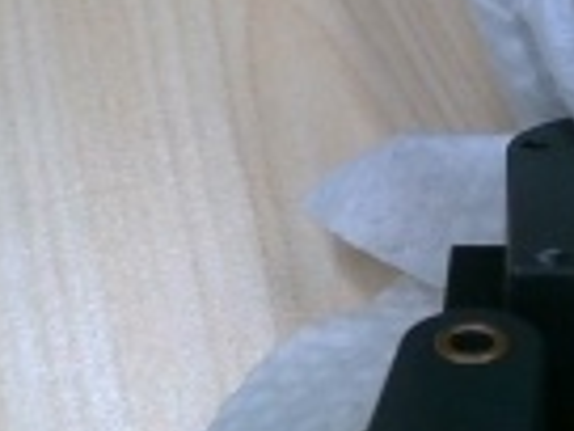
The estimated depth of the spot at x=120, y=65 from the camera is 15.1 centimetres.
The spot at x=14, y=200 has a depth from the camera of 14.1 centimetres.
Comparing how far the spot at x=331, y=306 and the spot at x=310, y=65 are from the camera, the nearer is the spot at x=331, y=306.
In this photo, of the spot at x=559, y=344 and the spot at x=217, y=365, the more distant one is the spot at x=217, y=365.
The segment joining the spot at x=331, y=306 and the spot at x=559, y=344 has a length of 4.4 centimetres.
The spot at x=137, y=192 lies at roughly 14.0 centimetres from the camera.
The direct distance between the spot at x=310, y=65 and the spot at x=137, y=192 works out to 3.2 centimetres.
